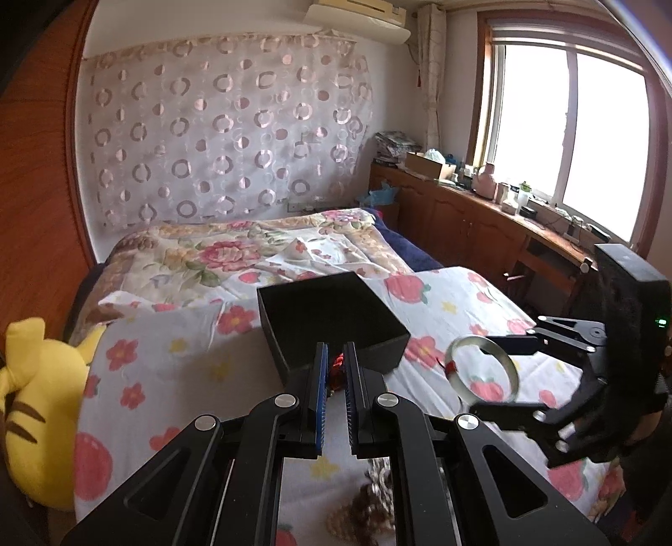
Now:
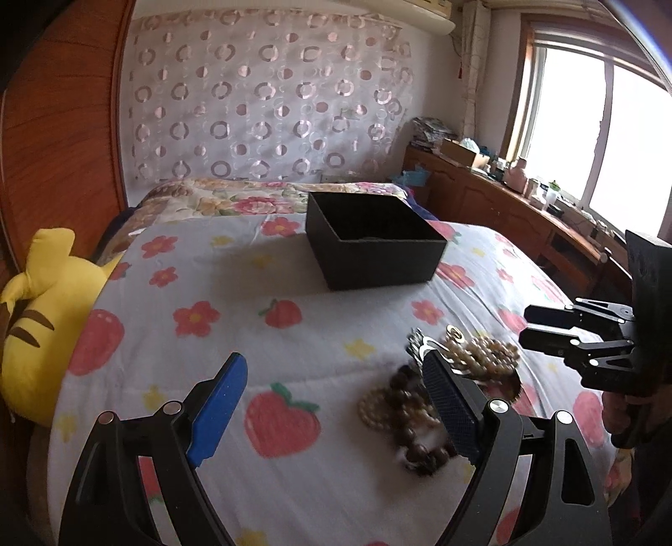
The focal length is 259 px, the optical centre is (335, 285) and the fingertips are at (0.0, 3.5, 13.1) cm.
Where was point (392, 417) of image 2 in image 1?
[358, 532]
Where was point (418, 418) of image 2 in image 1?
[382, 529]
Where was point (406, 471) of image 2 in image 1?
out of view
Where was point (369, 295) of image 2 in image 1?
[331, 400]
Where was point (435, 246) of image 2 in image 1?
[396, 345]
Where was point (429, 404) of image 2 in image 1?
[391, 516]
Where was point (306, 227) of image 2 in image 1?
[261, 320]
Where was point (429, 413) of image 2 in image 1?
[392, 522]
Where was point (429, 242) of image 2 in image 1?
[389, 343]
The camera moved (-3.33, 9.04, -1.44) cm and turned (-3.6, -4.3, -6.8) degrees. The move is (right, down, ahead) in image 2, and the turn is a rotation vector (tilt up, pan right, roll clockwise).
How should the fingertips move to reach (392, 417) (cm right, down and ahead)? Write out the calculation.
Match in image 1: (358, 532)
Lens distortion: too large to triangulate
Depth by eye ≈ 15.0 cm
Right of the camera ≈ 3.7 cm
Down from the camera ≈ 8.6 cm
From the fingertips = (right, down, depth) − fingertips = (3.7, 8.6, 15.0) − (0.0, 3.5, 13.1) = (3.7, 5.1, 1.9) cm
Between the fingers? no
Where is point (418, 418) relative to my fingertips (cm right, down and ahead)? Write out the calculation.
Match in image 1: (382, 529)
Lens distortion: too large to triangulate
Depth by eye ≈ 15.1 cm
Right of the camera ≈ 5.6 cm
Down from the camera ≈ 8.9 cm
From the fingertips = (right, down, depth) − fingertips = (5.6, 8.9, 15.1) − (0.0, 3.5, 13.1) = (5.6, 5.4, 2.0) cm
Between the fingers? no
